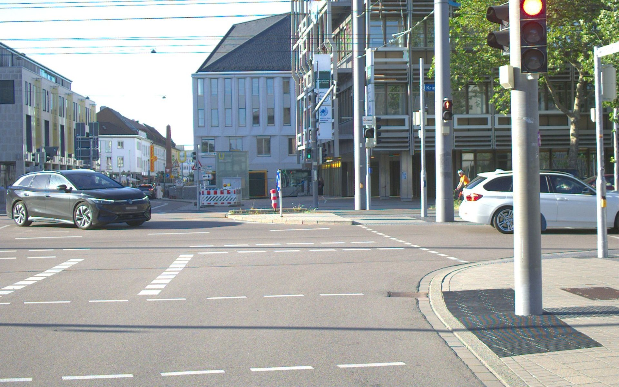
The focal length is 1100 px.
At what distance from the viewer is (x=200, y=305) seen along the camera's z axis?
41.1 ft

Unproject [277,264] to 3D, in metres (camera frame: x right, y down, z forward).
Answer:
(-0.50, 1.23, 18.25)

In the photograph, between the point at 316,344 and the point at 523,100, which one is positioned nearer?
the point at 316,344

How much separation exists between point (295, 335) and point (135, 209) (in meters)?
19.2

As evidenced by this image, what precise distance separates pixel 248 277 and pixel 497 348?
6885 millimetres

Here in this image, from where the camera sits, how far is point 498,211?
25.5 meters

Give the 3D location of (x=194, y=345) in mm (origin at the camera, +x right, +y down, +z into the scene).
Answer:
(-991, 1361, 9688)

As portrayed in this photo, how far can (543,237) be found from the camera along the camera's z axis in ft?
80.5

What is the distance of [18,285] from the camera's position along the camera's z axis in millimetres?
14952

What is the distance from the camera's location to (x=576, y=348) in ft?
30.3

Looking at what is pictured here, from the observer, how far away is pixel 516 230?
2643 cm

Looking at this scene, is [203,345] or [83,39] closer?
[203,345]

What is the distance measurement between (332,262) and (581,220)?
29.8ft

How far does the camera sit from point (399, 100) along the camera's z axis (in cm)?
7232

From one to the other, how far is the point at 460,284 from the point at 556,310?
302cm

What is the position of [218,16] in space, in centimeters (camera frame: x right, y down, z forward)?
(-298, -575, 3707)

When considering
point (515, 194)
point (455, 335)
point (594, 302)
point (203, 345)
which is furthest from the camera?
point (515, 194)

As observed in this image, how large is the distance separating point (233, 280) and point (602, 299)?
16.7 ft

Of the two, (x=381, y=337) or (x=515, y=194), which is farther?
(x=515, y=194)

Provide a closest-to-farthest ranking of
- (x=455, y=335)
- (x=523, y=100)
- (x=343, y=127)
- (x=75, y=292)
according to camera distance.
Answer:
1. (x=455, y=335)
2. (x=75, y=292)
3. (x=343, y=127)
4. (x=523, y=100)

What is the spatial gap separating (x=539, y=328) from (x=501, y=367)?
2.13 metres

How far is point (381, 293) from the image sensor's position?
1371cm

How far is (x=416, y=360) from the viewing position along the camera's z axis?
355 inches
